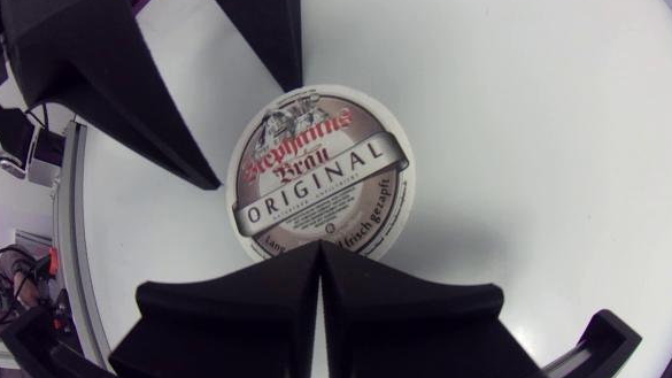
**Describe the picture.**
Black gripper fingers are over a white surface where a printed beer coaster lies, with some equipment visible at the left edge.

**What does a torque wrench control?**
How tightly a bolt is turned

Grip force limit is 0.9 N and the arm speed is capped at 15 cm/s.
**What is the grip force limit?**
The grip force limit is 0.9 N.

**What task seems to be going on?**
A gripper seems to be getting ready to pick up an item from a white surface.

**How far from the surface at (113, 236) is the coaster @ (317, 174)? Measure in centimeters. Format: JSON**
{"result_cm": 21.6}

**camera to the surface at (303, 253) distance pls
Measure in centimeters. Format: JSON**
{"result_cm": 10.8}

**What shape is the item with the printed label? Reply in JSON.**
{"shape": "round"}

